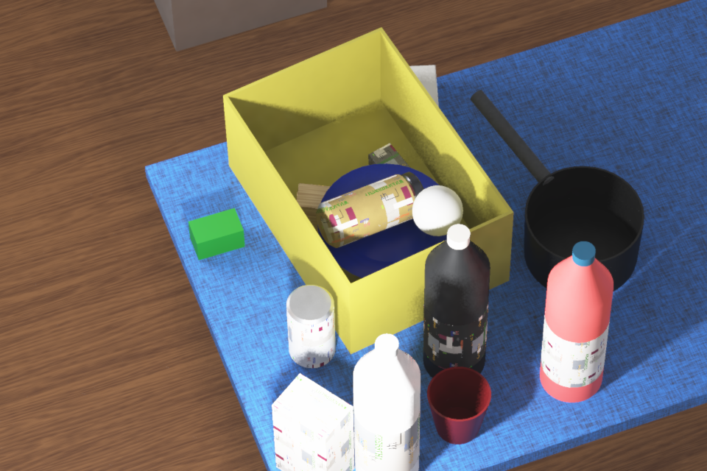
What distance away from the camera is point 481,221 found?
12.672 ft

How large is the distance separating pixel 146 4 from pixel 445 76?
1415 mm

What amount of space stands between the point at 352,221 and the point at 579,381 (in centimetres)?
39.0

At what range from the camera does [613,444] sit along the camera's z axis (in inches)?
188.03

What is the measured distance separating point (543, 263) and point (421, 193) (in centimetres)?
20.4

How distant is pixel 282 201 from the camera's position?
149.57 inches

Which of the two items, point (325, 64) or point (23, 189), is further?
point (23, 189)

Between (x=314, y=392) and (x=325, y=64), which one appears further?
(x=325, y=64)

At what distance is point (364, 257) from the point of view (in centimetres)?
382.6

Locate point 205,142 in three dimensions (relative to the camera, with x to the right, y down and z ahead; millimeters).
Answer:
(-286, -179, 5171)

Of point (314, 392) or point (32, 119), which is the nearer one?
point (314, 392)

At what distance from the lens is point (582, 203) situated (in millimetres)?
3938

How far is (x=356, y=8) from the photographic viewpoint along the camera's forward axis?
5.358 m

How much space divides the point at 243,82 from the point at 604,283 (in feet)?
5.955

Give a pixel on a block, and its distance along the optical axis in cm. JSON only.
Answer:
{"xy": [216, 234], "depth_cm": 387.4}

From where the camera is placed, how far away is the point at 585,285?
3546 mm

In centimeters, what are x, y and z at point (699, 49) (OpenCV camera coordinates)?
(53.0, -28.5, 411.3)

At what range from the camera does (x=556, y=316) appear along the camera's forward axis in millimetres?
3600
